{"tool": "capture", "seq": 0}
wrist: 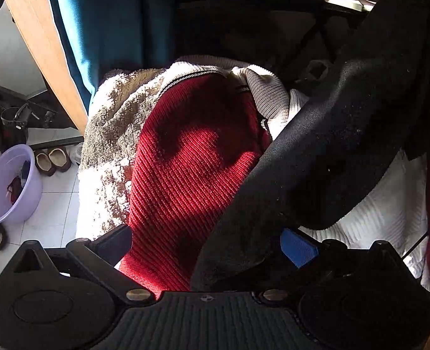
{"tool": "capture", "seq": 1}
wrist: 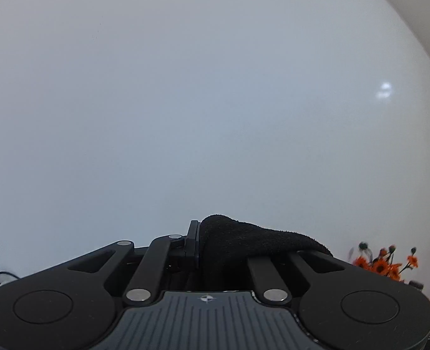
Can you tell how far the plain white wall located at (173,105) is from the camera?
49.9 centimetres
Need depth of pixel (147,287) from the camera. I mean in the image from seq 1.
6.3 centimetres
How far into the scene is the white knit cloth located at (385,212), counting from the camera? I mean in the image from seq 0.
20.0 centimetres
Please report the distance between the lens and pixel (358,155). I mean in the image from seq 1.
66.1 centimetres
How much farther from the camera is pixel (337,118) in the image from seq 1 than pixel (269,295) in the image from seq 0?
56.2 centimetres
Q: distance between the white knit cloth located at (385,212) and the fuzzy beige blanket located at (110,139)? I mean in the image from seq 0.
35.9 centimetres
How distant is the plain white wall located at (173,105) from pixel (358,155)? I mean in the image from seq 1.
59.2 centimetres
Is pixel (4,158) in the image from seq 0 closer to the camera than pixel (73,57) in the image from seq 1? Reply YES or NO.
NO
